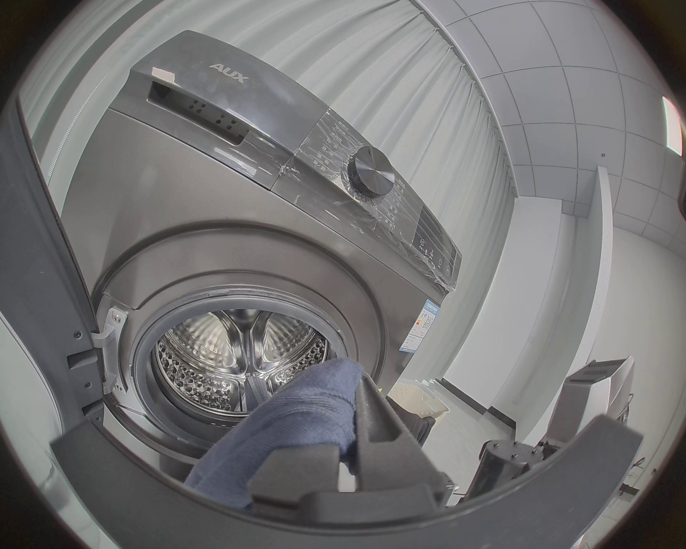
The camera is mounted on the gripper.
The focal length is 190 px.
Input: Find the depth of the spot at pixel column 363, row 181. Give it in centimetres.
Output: ~18.2 cm
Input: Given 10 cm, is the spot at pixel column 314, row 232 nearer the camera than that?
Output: no
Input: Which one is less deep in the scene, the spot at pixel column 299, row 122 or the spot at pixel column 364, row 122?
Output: the spot at pixel column 299, row 122
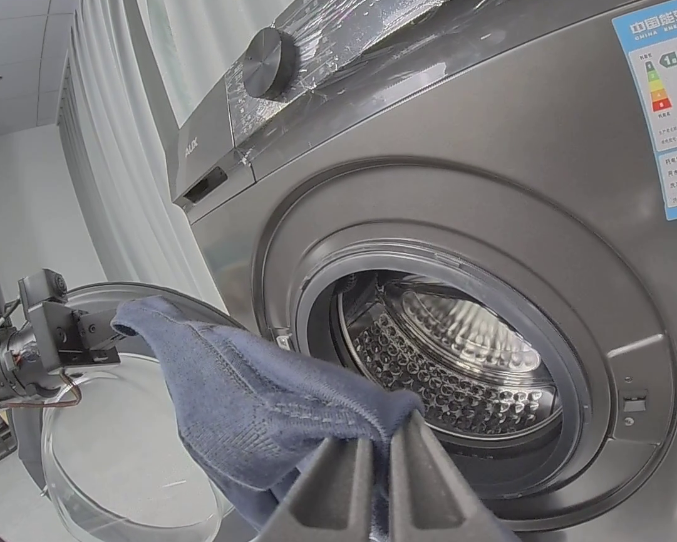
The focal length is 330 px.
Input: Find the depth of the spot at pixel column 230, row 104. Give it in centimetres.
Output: ~29.8 cm
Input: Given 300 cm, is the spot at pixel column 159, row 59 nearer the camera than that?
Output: yes
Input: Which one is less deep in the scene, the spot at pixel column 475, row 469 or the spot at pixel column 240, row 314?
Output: the spot at pixel column 475, row 469
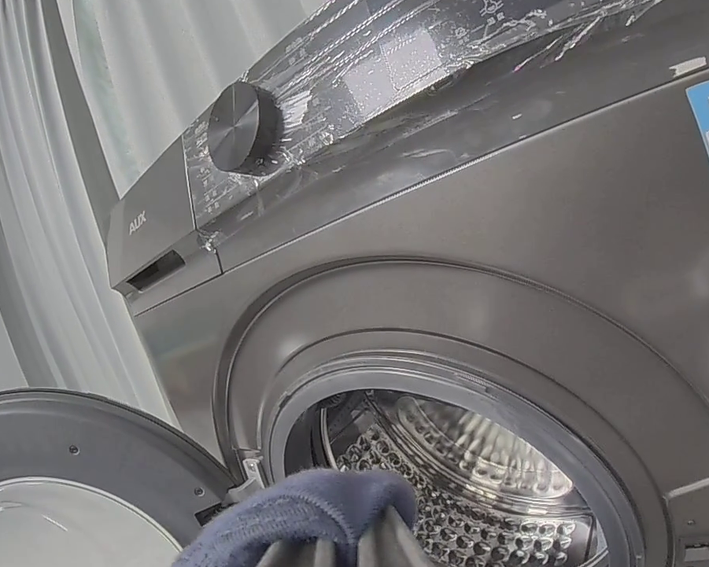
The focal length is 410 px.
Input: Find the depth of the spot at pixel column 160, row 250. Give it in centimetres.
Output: ~34.5 cm
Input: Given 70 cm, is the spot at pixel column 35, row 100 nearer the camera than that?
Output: no
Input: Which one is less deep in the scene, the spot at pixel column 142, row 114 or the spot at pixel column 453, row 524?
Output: the spot at pixel column 453, row 524
